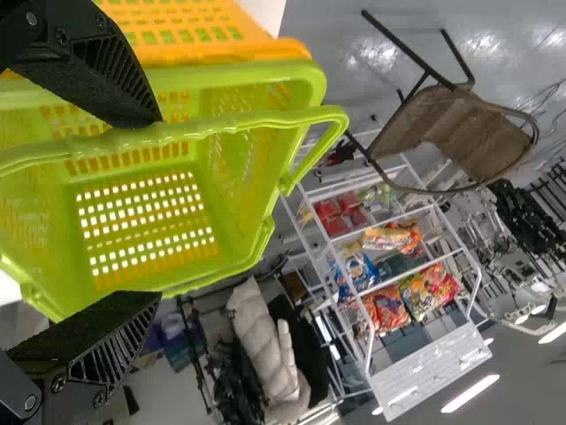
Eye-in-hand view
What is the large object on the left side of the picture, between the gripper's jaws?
It is a green plastic basket with a handle.
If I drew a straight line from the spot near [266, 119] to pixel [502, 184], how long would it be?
approx. 14.8 ft
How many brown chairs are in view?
There is one brown chair.
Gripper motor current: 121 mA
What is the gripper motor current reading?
The gripper motor current is 121 mA.
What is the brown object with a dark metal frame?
It is a chair.
